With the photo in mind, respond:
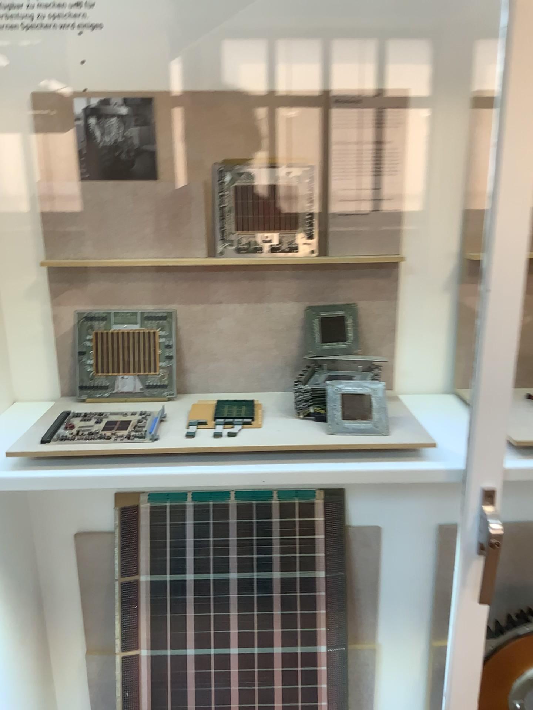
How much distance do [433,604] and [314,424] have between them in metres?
0.72

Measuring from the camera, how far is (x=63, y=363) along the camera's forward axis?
1.24 m

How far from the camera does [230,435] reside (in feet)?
3.37

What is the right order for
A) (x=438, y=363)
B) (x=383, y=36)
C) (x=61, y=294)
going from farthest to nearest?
(x=438, y=363), (x=61, y=294), (x=383, y=36)

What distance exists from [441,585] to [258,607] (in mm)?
457

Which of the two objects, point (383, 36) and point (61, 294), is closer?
point (383, 36)

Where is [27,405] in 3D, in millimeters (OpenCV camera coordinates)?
(-485, 118, 1205)

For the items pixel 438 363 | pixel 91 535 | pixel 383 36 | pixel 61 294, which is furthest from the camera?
pixel 91 535

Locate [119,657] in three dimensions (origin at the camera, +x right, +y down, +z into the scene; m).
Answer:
(-0.34, 0.71, 1.36)

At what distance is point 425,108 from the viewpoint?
44.9 inches

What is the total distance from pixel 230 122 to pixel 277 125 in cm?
9

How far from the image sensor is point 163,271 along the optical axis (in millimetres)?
1204

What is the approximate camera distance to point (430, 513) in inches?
54.8

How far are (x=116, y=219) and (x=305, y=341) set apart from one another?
0.45 m

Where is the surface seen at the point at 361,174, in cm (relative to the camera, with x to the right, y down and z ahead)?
(19, -34, 115)

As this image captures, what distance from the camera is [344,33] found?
3.63 ft

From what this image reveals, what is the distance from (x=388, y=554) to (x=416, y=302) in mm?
615

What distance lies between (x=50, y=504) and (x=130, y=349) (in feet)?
1.48

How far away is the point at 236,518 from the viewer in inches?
53.3

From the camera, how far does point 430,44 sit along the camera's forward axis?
1111 mm

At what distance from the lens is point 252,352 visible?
1248 millimetres

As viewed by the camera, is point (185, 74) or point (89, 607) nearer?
point (185, 74)

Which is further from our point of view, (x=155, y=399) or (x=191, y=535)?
(x=191, y=535)
